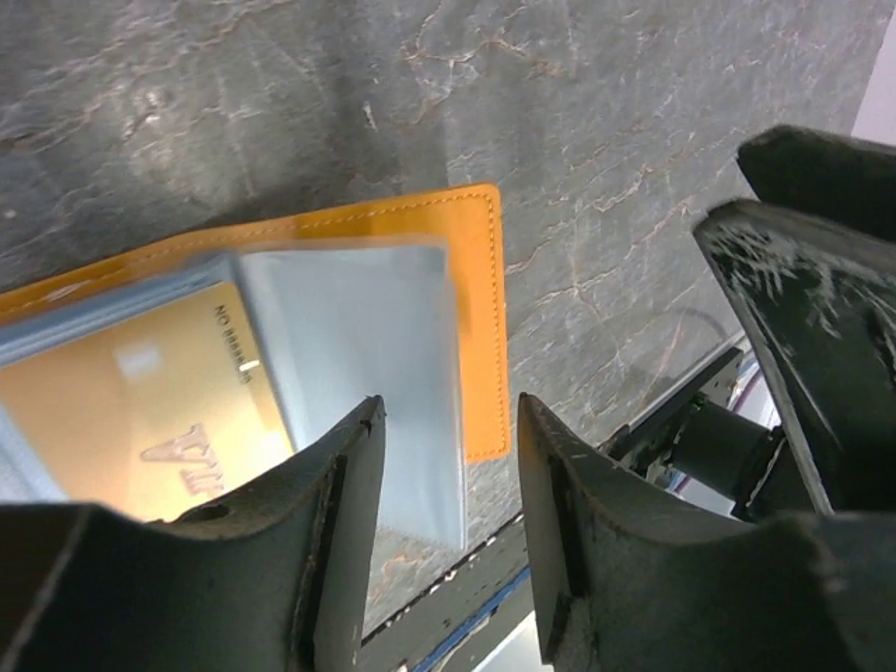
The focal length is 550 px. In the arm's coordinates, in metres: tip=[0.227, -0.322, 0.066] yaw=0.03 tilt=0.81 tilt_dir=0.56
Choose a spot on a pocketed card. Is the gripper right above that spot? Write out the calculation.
Pocketed card: pixel (147, 413)
Spot straight below the gripper: (412, 386)
Gap right in the image ≈ -0.063 m
Gap up in the image ≈ 0.007 m (as if seen from straight overhead; perspective puts the point's pixel below the landing spot)
Image right, in the arm's axes = (cos(yaw), sin(yaw)) = (cos(0.03), sin(0.03)) = (1.000, 0.030)
Image up, in the arm's axes = (-sin(yaw), cos(yaw)) = (-0.030, 1.000)
Move = gap right × image right + gap up × image up = -0.063 × (1.000, 0.030) + 0.007 × (-0.030, 1.000) = (-0.063, 0.005) m
Goal = tip + move = (0.227, -0.322) + (-0.063, 0.005) = (0.164, -0.317) m
Length of the move = √((-0.063)² + 0.005²) = 0.063 m
Lined up (within 0.02 m)? 0.063 ≥ 0.02, so no
